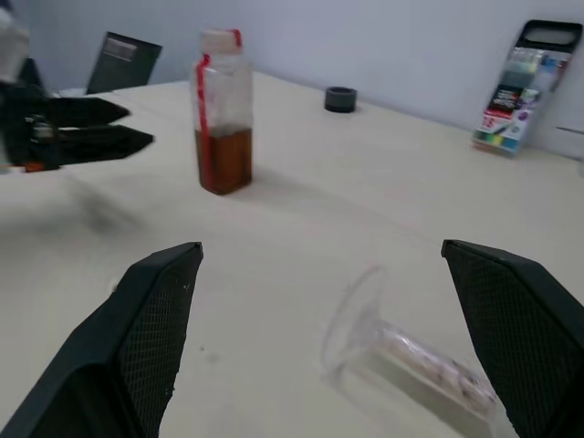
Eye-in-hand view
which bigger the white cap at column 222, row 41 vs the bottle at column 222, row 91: the bottle
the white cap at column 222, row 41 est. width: 0.02 metres
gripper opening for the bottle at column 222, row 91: 0.06 metres
